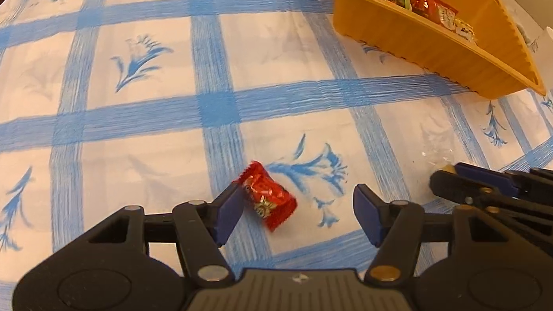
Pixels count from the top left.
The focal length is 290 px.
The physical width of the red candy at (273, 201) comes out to 1.8 cm.
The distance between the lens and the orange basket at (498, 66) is 23.0 cm.
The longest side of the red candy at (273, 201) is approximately 3.6 cm.
